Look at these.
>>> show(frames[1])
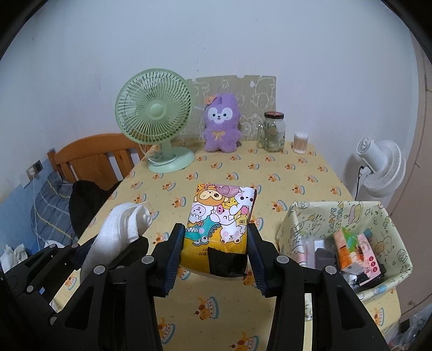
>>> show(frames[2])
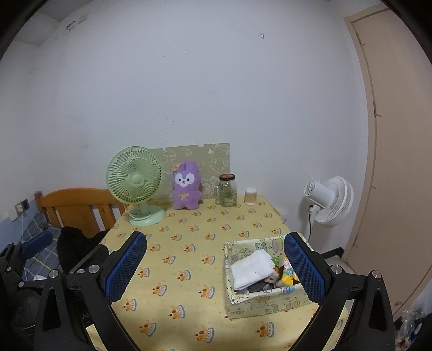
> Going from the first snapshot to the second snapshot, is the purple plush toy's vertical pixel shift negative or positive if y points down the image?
positive
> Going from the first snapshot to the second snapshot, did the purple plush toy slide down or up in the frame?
down
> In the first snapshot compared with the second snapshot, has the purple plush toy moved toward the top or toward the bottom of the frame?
toward the top
